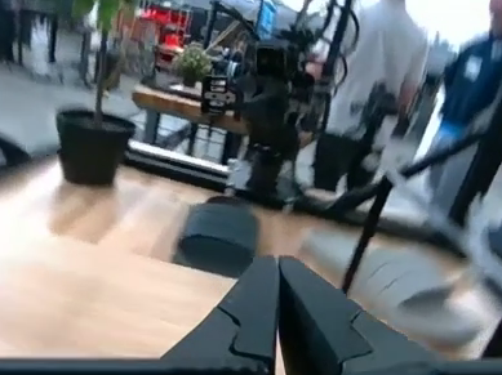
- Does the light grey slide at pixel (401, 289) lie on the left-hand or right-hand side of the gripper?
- Should be right.
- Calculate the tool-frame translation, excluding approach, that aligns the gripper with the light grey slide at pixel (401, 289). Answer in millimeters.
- Move the gripper 175 millimeters to the right and 209 millimeters down.
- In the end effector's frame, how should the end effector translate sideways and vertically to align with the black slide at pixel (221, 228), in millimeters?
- In the gripper's frame, pointing the fingers straight at the black slide at pixel (221, 228) calls for a shift of 42 millimeters to the left and 149 millimeters down.
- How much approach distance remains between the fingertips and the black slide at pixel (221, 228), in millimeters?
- 379 millimeters.
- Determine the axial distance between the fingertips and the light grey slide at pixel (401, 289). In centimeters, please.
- 33.7 centimeters more.
